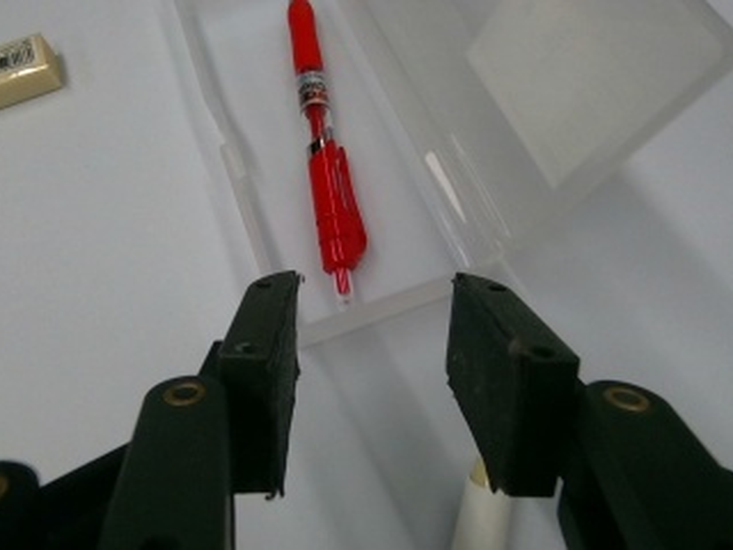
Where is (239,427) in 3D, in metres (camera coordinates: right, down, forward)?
(-0.019, 0.023, 0.073)

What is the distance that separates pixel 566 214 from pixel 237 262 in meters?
0.117

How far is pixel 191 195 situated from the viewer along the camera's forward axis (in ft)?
0.608

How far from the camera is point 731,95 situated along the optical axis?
19.9 centimetres

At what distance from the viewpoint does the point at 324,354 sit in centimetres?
16.1

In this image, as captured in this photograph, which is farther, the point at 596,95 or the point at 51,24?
the point at 51,24

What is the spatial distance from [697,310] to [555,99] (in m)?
0.086

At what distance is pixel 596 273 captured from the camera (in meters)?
0.172

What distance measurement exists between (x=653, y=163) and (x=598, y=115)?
78 mm

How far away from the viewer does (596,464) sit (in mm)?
62

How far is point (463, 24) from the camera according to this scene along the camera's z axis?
0.712 feet

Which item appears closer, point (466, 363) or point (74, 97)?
point (466, 363)

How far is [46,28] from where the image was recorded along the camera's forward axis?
0.730 ft

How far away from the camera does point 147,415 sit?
0.062 metres

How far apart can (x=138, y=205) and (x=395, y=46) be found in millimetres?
125

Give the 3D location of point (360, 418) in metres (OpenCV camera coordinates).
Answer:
(-0.002, 0.044, 0.154)

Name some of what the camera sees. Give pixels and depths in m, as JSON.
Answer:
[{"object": "case", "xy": [573, 79], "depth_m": 0.131}, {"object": "pen", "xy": [326, 173], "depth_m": 0.175}, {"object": "eraser", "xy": [17, 69], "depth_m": 0.195}]

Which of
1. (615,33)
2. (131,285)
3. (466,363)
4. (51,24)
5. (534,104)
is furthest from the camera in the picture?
(51,24)
